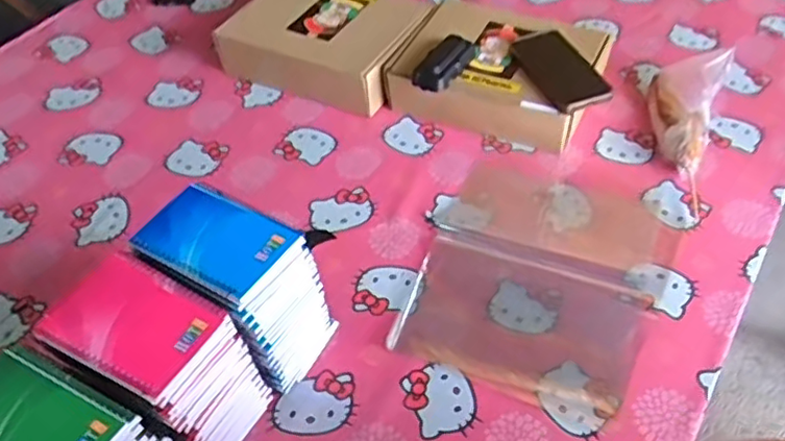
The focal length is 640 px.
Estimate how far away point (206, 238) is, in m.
0.551
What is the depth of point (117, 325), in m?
0.509
